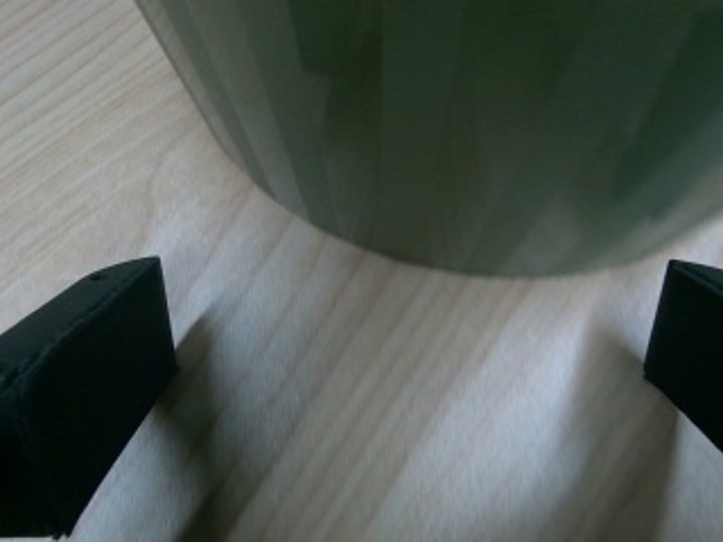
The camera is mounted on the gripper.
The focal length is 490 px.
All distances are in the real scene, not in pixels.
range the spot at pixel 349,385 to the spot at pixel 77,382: 48 millimeters
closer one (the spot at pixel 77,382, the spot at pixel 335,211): the spot at pixel 77,382
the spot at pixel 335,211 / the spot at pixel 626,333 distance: 63 millimeters
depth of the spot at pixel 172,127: 120 millimeters
